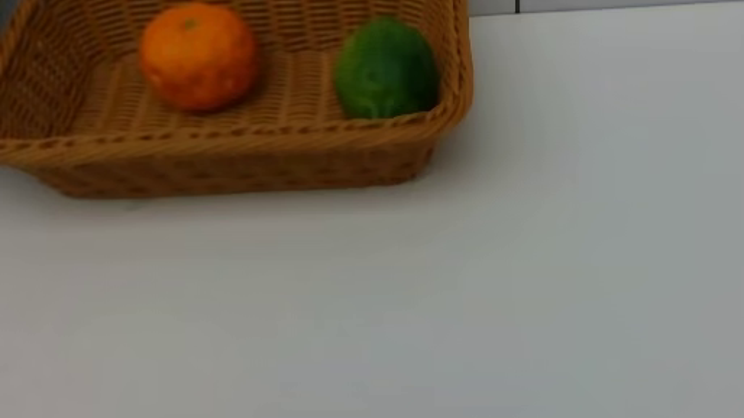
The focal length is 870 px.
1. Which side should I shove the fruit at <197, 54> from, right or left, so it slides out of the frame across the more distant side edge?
left
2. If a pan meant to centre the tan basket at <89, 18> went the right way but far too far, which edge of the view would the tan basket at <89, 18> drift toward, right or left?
right
